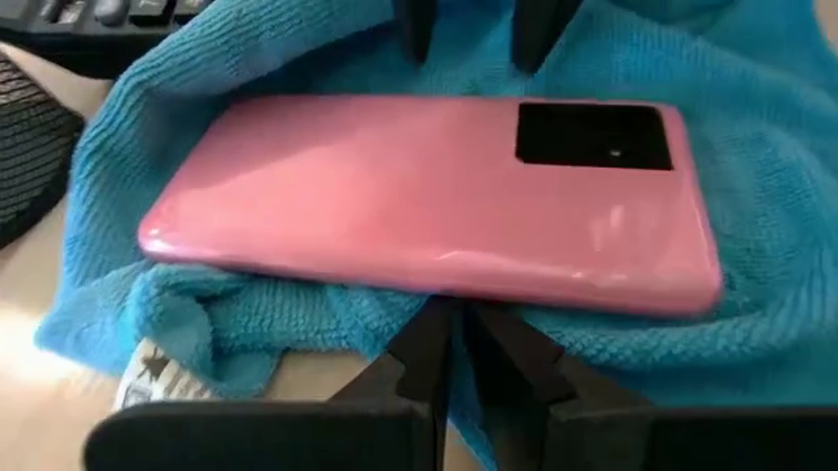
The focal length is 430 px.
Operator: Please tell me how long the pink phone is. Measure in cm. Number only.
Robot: 13.4
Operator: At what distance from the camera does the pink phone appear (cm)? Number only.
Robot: 10.3
